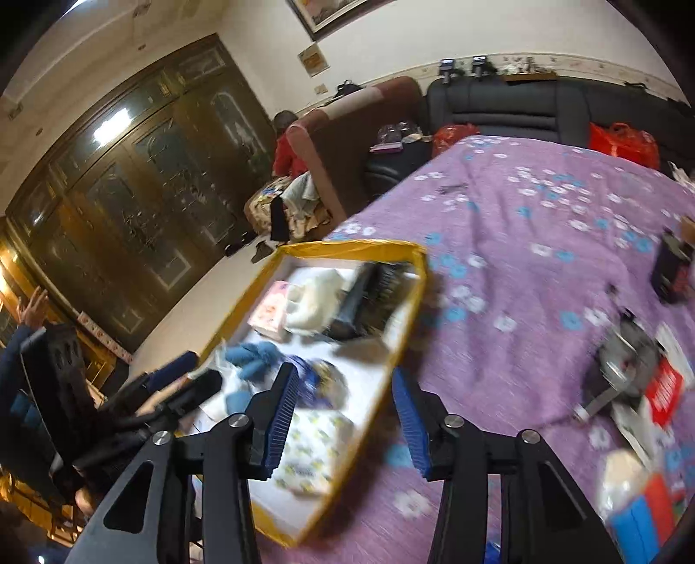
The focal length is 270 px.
- the spot at pixel column 454, row 182 depth from viewpoint (m): 0.43
- the spot at pixel column 454, row 182 → the spot at pixel column 481, row 257 length (m): 0.22
- estimated depth of the spot at pixel column 481, row 257 (m): 0.28
- larger camera distance the spot at pixel column 256, row 87 or the spot at pixel column 514, row 382: spot at pixel column 256, row 87
- range the spot at pixel column 256, row 87 to the spot at pixel column 514, row 382 (m): 3.65
